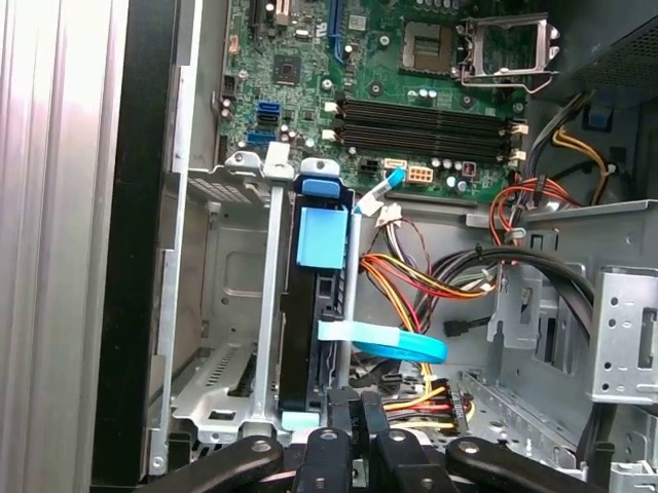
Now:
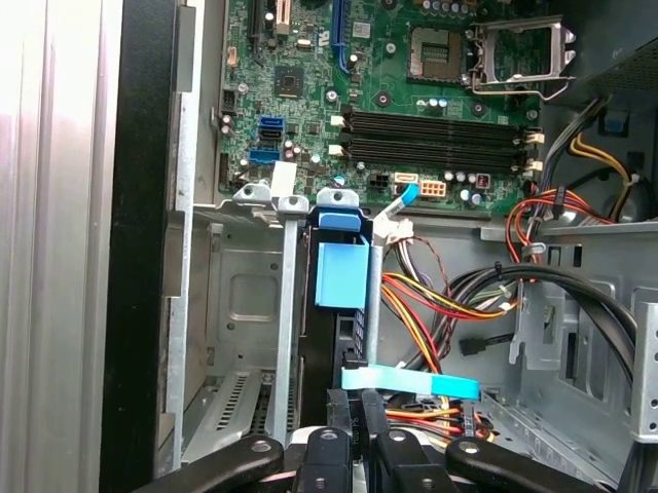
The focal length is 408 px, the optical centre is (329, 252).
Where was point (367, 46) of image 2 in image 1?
[362, 38]
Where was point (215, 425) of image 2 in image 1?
[204, 382]
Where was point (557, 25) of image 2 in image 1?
[543, 22]
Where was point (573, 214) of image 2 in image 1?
[556, 204]
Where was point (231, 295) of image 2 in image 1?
[226, 271]
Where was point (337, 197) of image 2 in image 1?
[319, 166]
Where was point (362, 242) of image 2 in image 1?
[342, 209]
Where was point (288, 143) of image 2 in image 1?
[284, 127]
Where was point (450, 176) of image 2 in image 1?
[437, 163]
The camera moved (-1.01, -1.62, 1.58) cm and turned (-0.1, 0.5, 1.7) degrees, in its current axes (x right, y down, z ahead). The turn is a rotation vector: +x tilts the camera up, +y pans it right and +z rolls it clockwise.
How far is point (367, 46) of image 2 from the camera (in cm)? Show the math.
Same point in image 1: (362, 38)
Lens distortion: small
Without the rotation = (362, 38) rotated by (0.1, -0.5, -1.7) degrees = (352, 36)
Disparity in x = 352 - 367 = -15 px
Pixels from centre = 352 - 329 = 23 px
Depth = (focal length * move right - pixels from centre * move ahead) / disparity = (408 * (-1.01) - 23 * 1.58) / (-15) = (-412.08 - 36.34) / (-15) = -448.42 / (-15) = 29.9 cm
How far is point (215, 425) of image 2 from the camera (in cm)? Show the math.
Same point in image 1: (204, 382)
Lens distortion: small
Without the rotation = (204, 382) rotated by (0.1, -0.5, -1.7) degrees = (204, 385)
Disparity in y = 385 - 425 = -40 px
Pixels from centre = 385 - 252 = 133 px
Depth = (focal length * move down - pixels from centre * move ahead) / disparity = (408 * (-1.62) - 133 * 1.58) / (-40) = (-660.96 - 210.14) / (-40) = -871.1 / (-40) = 21.8 cm
